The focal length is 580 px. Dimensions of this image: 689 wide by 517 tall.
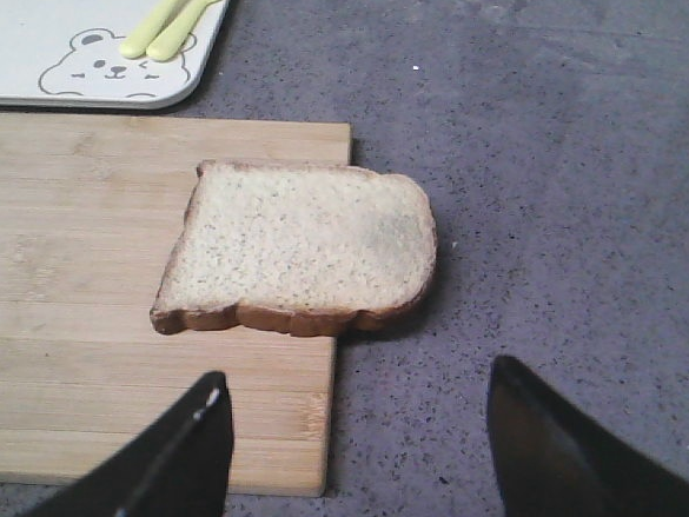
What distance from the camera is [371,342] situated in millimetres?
306

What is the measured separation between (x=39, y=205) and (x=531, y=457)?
1.110 feet

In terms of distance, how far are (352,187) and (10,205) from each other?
0.203 m

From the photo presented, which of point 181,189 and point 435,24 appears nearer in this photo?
point 181,189

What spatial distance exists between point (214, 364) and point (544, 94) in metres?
0.315

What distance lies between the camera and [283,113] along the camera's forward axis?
425 mm

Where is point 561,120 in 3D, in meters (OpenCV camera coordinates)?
(0.155, -0.099, 0.414)

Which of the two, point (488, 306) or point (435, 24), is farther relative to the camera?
point (435, 24)

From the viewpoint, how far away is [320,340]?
28.8 cm

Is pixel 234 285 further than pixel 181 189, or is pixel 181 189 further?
pixel 181 189

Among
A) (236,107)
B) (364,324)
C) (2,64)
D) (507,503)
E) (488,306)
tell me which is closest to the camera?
(507,503)

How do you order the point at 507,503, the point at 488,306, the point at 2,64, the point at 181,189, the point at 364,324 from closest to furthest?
1. the point at 507,503
2. the point at 364,324
3. the point at 488,306
4. the point at 181,189
5. the point at 2,64

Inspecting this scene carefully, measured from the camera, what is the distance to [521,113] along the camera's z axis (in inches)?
16.58

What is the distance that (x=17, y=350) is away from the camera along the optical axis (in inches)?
11.37

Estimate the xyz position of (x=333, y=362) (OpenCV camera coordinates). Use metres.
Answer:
(-0.005, 0.051, 0.287)

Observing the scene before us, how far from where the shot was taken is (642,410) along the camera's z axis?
279 millimetres

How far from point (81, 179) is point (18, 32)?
219mm

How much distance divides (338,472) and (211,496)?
7.01 inches

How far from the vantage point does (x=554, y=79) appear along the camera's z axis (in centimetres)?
44.6

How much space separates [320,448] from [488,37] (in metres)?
0.376

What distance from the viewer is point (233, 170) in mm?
340

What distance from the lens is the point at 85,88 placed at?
44.0 centimetres

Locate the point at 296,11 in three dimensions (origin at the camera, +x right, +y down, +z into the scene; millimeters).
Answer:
(-43, -219, 514)
